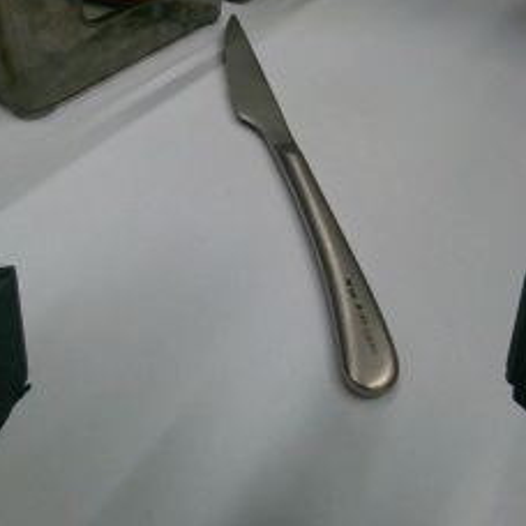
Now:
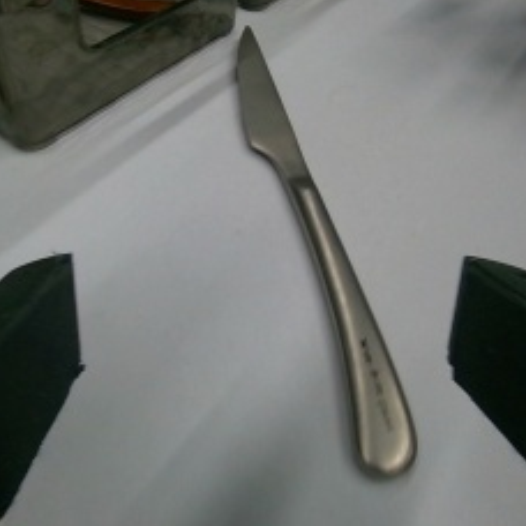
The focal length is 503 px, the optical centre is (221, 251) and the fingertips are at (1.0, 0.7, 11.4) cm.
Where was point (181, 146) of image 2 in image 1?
[173, 118]
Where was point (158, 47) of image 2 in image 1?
[149, 30]
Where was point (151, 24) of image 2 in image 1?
[141, 6]
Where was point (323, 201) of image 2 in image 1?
[309, 165]
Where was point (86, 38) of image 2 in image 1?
[86, 13]
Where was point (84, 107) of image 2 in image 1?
[80, 81]
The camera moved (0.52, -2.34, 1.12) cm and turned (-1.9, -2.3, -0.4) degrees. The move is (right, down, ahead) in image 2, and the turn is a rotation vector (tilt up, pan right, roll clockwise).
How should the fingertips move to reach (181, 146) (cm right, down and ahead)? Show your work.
In image 1: (173, 118)
Lens distortion: small
With the camera's turn undone = (173, 118) rotated by (1.9, 2.3, 0.4) degrees = (194, 100)
Parallax in y = 100 - 146 = -46 px
Pixels from centre = 100 - 251 = -151 px
Depth = (focal length * move down - pixels from centre * move ahead) / parallax = (503 * (-2.34) - (-151) * 1.12) / (-46) = (-1177.02 - (-169.12)) / (-46) = -1007.9 / (-46) = 21.9 cm
Right of the camera = (x - centre x) * depth / focal length = (181 - 221) * 21.9 / 503 = -1.7 cm
Down from the camera = (y - centre y) * depth / focal length = (146 - 251) * 21.9 / 503 = -4.6 cm
From the fingertips = (right, down, depth) - fingertips = (-1.7, -4.6, 21.9) - (1.0, 0.7, 11.4) = (-2.7, -5.3, 10.5) cm
Would the fingertips close on that exact spot? no
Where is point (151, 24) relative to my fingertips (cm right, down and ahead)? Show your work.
In image 1: (141, 6)
Lens distortion: small
With the camera's turn undone = (141, 6) rotated by (1.9, 2.3, 0.4) degrees = (162, -14)
Parallax in y = -14 - 24 = -38 px
Pixels from centre = -14 - 251 = -265 px
Depth = (focal length * move down - pixels from centre * move ahead) / parallax = (503 * (-2.34) - (-265) * 1.12) / (-38) = (-1177.02 - (-296.8)) / (-38) = -880.22 / (-38) = 23.2 cm
Right of the camera = (x - centre x) * depth / focal length = (151 - 221) * 23.2 / 503 = -3.2 cm
Down from the camera = (y - centre y) * depth / focal length = (24 - 251) * 23.2 / 503 = -10.5 cm
From the fingertips = (right, down, depth) - fingertips = (-3.2, -10.5, 23.2) - (1.0, 0.7, 11.4) = (-4.2, -11.2, 11.8) cm
Would the fingertips close on that exact spot? no
